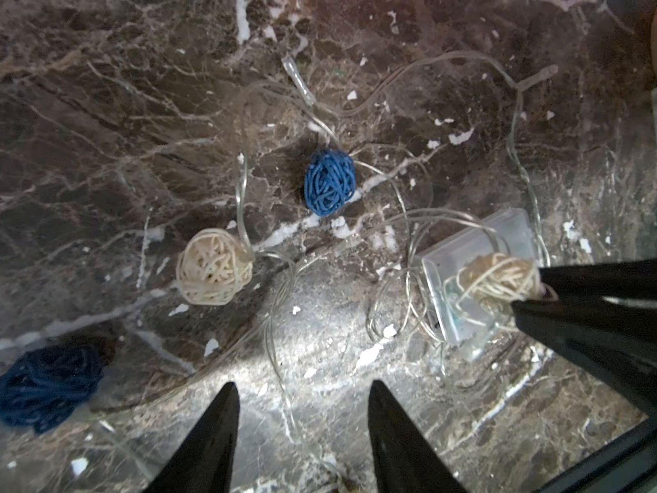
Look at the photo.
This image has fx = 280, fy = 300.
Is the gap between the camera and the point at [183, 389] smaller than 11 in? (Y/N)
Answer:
Y
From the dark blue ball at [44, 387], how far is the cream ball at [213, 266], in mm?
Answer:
68
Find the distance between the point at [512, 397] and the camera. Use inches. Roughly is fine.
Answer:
8
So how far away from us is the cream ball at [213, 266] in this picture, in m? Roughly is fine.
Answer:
0.12
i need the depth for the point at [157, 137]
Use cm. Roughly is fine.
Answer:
12
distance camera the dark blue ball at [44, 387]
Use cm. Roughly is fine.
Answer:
9
